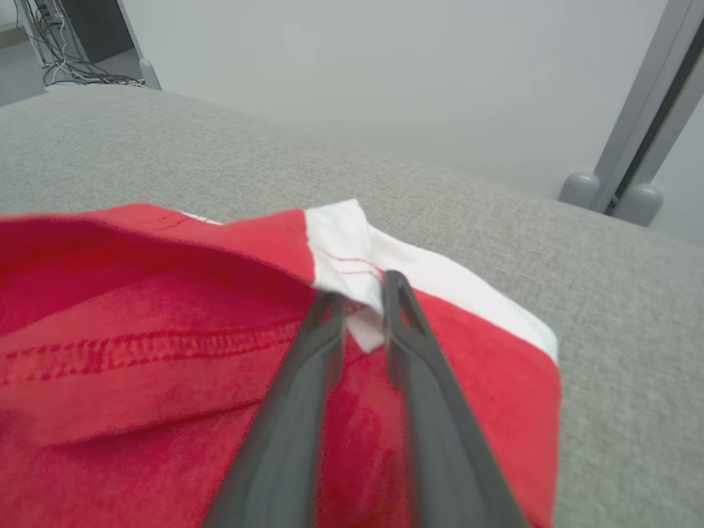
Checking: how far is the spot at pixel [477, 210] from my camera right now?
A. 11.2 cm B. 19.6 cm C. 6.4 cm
B

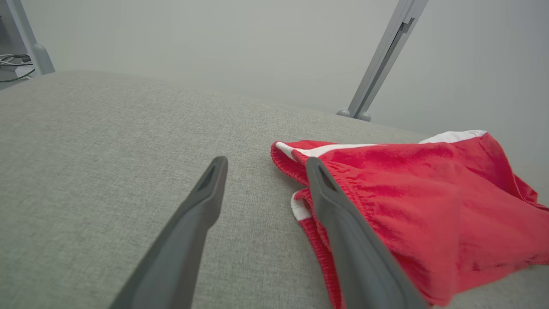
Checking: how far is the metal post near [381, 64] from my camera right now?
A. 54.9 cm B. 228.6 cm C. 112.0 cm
A

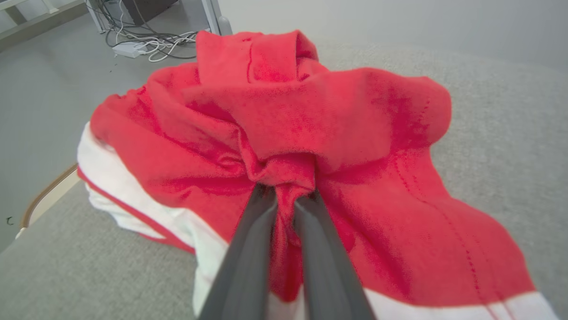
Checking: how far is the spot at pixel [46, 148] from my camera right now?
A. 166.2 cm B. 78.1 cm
B

